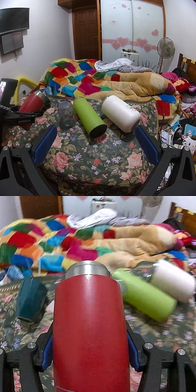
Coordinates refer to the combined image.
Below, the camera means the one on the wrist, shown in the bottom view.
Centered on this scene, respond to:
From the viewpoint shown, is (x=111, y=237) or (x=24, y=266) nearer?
(x=24, y=266)

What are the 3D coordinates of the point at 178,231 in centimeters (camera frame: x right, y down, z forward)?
(83.2, -62.9, 87.1)

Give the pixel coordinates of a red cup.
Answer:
(90, 341)

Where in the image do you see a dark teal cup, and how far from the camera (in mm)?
(30, 299), 223 mm

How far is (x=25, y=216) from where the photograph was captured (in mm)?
1853

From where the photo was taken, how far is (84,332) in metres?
0.077

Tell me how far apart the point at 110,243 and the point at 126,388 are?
26.69 inches

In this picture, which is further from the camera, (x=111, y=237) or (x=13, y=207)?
(x=13, y=207)

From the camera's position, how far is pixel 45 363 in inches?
2.66

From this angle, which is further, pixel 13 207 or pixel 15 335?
pixel 13 207

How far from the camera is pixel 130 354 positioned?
8.5 centimetres

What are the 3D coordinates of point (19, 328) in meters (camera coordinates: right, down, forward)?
(-0.191, 0.087, 0.237)

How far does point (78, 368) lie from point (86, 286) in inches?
2.39

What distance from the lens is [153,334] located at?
24.7 centimetres

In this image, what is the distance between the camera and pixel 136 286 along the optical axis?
25.5 centimetres

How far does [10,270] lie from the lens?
0.463 m

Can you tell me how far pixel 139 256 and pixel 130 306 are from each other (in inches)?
15.87

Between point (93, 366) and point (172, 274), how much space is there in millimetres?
293

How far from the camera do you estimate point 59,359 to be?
7.3 centimetres
